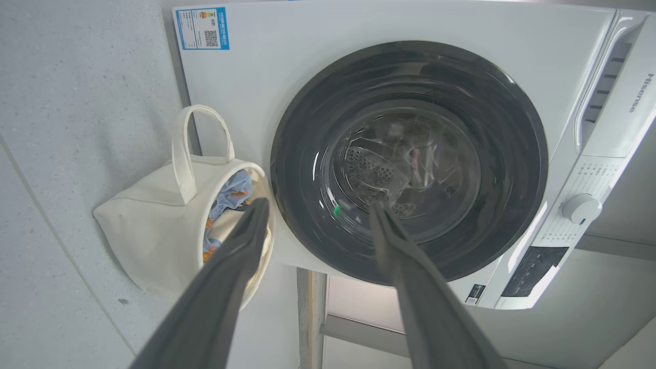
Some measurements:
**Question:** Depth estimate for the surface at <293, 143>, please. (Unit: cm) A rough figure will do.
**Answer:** Approximately 47 cm

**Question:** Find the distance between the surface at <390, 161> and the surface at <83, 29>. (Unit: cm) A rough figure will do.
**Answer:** Approximately 55 cm

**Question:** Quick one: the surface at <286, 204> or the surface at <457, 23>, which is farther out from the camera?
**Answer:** The surface at <286, 204>

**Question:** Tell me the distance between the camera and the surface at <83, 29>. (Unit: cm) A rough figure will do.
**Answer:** Approximately 34 cm

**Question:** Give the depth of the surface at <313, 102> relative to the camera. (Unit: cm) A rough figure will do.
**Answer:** Approximately 43 cm

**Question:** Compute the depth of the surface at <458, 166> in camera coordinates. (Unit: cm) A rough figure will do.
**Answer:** Approximately 47 cm

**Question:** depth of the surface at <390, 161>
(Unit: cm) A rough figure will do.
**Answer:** Approximately 52 cm

